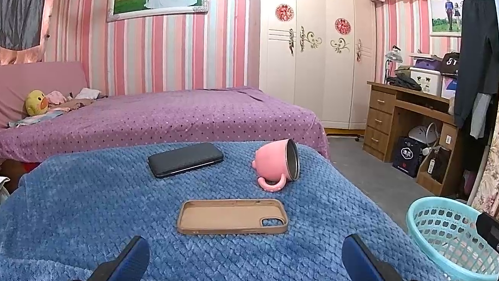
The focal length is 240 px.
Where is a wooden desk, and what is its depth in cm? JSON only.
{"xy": [401, 127], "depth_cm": 188.1}
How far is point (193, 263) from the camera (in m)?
0.249
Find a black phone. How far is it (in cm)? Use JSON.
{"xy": [185, 159], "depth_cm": 48.4}
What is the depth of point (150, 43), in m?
2.532
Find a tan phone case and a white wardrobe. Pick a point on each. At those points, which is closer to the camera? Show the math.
Tan phone case: at (232, 216), depth ~ 33.7 cm
White wardrobe: at (313, 51), depth ~ 236.8 cm
Depths: 33.7 < 236.8
Answer: tan phone case
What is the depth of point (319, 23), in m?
2.243
